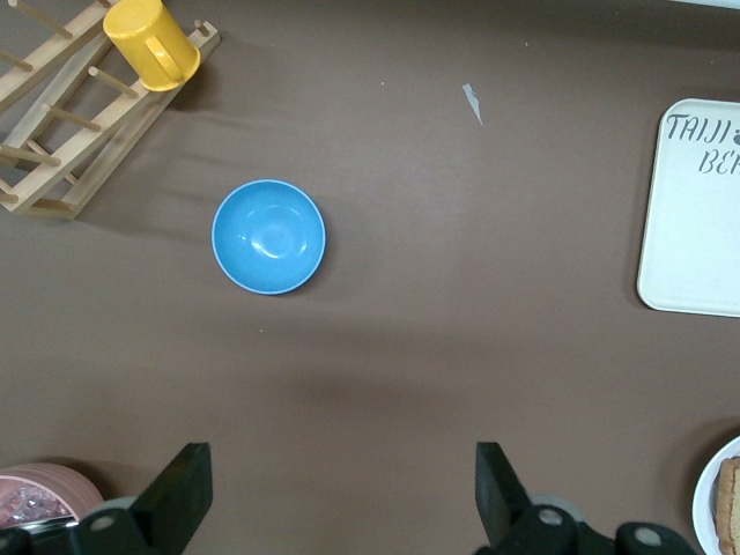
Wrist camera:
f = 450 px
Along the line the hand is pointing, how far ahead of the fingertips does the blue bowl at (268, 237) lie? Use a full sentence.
The blue bowl at (268, 237) lies ahead of the gripper tips, along the gripper axis, by 40.8 centimeters.
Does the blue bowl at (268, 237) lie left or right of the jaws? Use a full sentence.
To reach the blue bowl at (268, 237), the hand has to go left.
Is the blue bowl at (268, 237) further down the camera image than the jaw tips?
No.
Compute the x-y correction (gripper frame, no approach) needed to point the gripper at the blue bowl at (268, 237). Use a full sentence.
To center the blue bowl at (268, 237) on the tool axis, the gripper moves 12.2 centimeters to the left and 8.3 centimeters up.
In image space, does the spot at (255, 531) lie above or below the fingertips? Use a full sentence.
The spot at (255, 531) appears below the fingertips in the picture.
